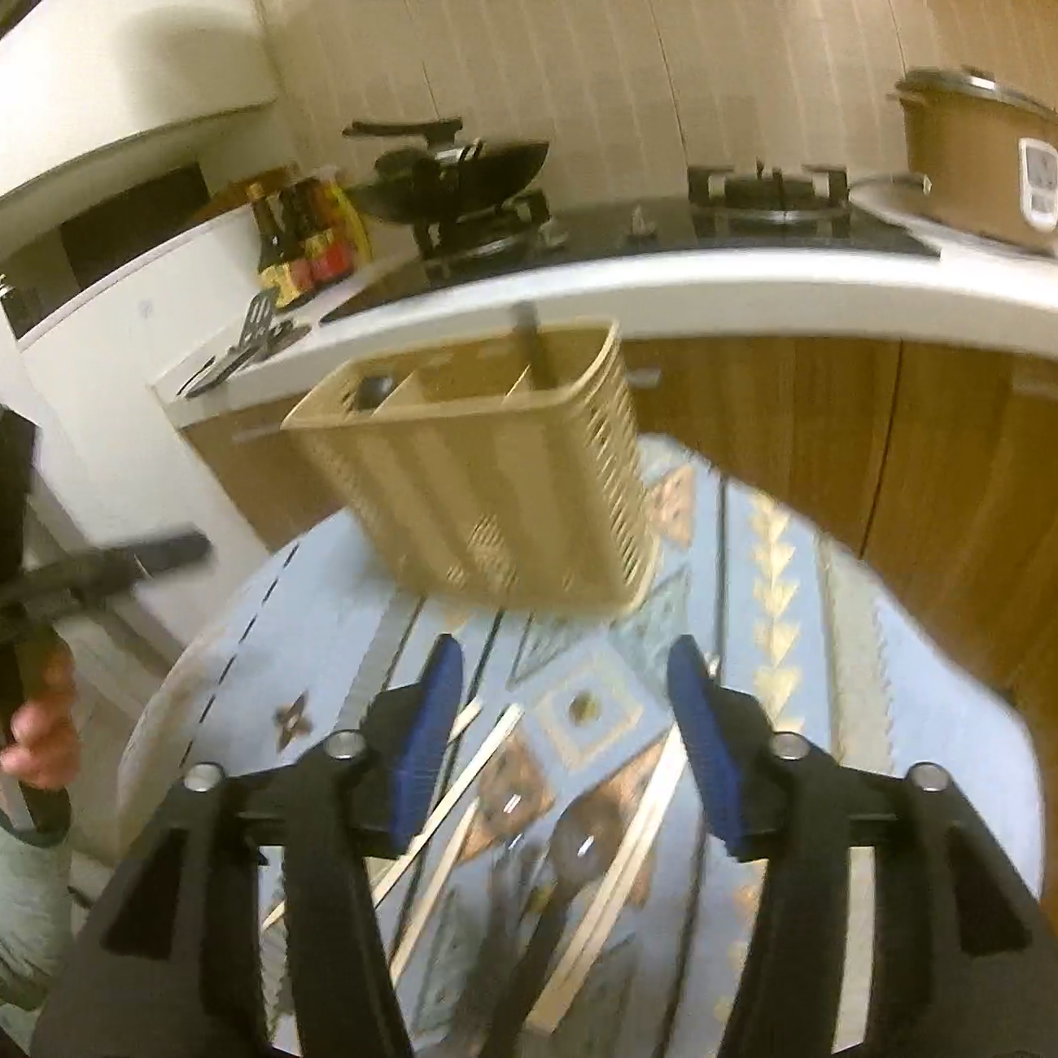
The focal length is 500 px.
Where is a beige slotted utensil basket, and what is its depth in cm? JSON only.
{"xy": [496, 490], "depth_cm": 23.0}
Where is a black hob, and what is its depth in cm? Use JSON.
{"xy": [644, 225], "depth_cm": 45.1}
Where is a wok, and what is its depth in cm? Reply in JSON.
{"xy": [437, 181], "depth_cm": 49.3}
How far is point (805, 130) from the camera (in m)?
0.60
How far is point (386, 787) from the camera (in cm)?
7.0
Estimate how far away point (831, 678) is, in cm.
21.9
